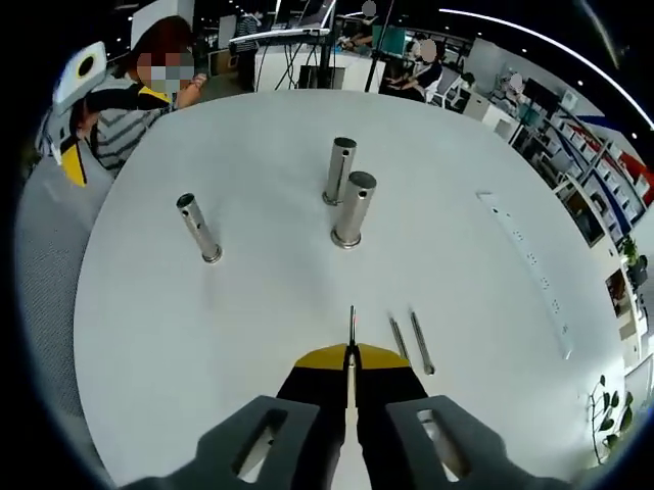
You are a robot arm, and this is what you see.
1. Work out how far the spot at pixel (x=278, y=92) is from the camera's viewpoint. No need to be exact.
411mm
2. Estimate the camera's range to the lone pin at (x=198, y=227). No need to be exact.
125mm
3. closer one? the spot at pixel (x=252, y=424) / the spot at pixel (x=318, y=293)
the spot at pixel (x=252, y=424)
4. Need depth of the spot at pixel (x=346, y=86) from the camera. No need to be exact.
1501mm
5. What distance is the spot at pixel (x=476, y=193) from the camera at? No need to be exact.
284mm
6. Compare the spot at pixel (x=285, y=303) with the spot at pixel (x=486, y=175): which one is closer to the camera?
the spot at pixel (x=285, y=303)
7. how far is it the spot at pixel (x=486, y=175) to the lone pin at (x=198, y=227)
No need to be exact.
462mm
